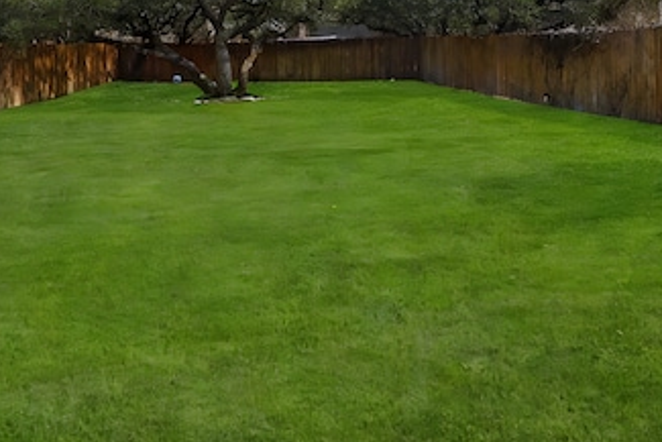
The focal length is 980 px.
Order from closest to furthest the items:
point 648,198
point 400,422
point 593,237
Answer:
point 400,422
point 593,237
point 648,198

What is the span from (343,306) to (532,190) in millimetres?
4219

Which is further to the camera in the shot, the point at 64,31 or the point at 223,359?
the point at 64,31

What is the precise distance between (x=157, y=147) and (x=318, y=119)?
5381 mm

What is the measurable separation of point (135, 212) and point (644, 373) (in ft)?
16.9

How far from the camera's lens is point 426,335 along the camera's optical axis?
16.6ft

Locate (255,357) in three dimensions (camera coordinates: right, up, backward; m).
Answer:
(-0.36, -0.65, -4.72)

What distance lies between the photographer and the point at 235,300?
5709 millimetres

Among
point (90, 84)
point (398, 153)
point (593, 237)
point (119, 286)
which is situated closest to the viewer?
point (119, 286)

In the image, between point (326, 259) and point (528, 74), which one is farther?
point (528, 74)

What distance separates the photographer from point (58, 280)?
20.3 ft

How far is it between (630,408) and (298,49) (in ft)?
119

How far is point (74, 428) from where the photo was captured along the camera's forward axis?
3.90 meters

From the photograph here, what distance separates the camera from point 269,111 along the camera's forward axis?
21.4 metres

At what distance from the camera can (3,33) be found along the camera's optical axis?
25.3 meters

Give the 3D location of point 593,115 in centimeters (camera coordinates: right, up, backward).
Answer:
(487, 198, -1849)

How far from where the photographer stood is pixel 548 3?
1398 inches

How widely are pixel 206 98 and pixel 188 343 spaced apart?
21.2 metres

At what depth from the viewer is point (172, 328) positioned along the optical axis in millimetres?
5182

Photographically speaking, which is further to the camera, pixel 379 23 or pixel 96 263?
pixel 379 23

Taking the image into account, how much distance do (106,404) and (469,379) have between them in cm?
158

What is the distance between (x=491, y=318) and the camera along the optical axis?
5.32m

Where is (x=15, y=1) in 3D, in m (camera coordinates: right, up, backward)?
(-8.28, 5.76, -25.09)
